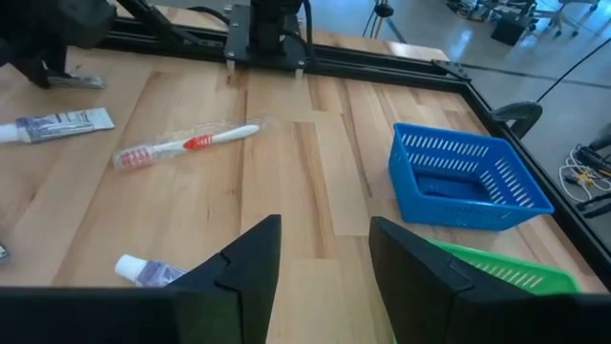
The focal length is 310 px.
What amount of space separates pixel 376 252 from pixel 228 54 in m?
0.432

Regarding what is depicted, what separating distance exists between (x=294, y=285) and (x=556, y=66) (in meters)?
4.141

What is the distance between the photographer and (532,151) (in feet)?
6.713

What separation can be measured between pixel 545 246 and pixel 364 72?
355mm

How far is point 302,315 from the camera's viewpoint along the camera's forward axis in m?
0.251

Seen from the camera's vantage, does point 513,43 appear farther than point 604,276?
Yes

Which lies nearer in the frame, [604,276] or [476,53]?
[604,276]

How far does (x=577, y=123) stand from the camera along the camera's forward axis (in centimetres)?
241.3

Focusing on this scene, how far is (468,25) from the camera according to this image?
11.817ft

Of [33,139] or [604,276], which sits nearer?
[33,139]

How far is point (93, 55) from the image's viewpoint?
1.428 ft

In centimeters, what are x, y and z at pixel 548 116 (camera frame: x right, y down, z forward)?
(194.0, -45.2, 242.0)

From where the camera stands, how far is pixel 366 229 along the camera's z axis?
1.054 ft

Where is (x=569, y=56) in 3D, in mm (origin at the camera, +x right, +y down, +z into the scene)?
(2991, -1306, 3440)

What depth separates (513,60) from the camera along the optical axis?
10.154 feet

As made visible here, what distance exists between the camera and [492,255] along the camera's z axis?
0.843ft

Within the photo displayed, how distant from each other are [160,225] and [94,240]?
5.2 centimetres
